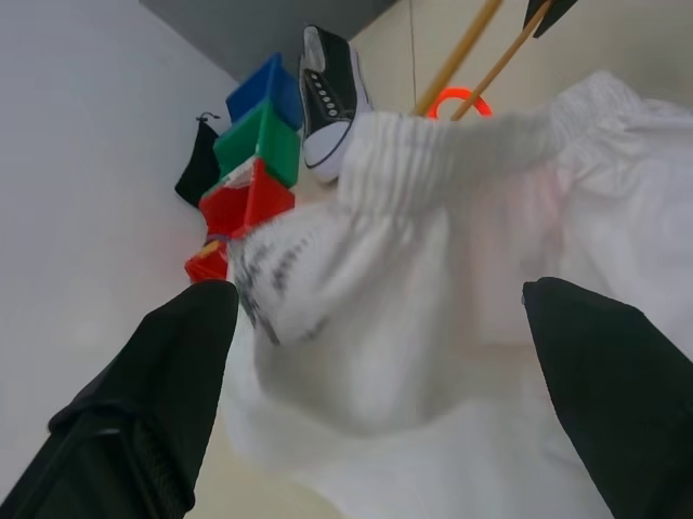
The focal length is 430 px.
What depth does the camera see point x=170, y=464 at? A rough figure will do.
7 cm

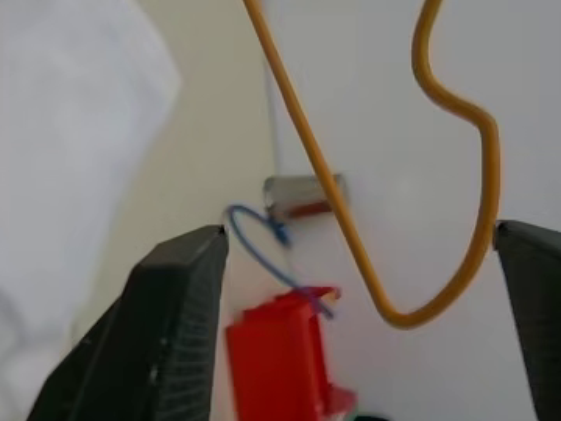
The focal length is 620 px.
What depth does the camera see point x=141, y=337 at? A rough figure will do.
7 cm

